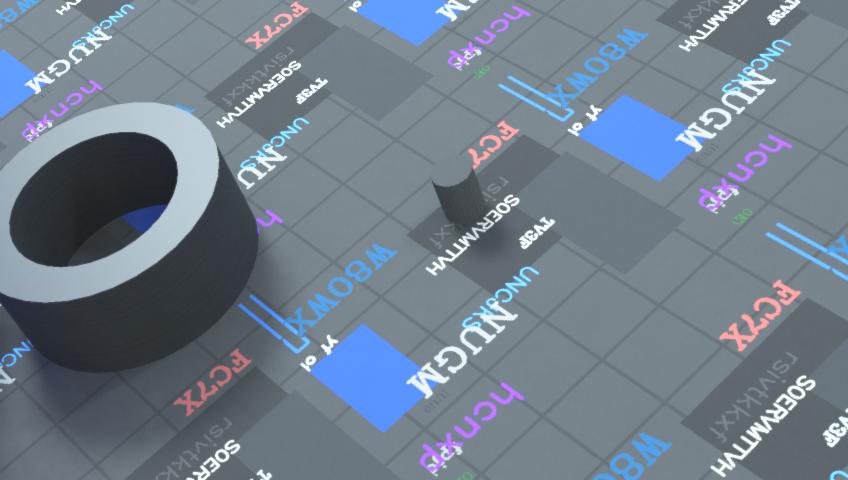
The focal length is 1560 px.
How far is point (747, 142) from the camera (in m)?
0.639
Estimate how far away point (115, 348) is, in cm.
64.0
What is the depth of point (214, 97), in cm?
75.2
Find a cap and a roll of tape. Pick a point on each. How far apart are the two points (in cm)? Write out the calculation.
Cap: pixel (457, 189), depth ~ 63.7 cm
Roll of tape: pixel (148, 275), depth ~ 61.8 cm
Difference across the image ~ 12.8 cm
Depth difference = 63.7 - 61.8 = 1.9 cm
Total distance = sqrt(difference across the image**2 + depth difference**2) = sqrt(12.8**2 + 1.9**2) = 12.9 cm
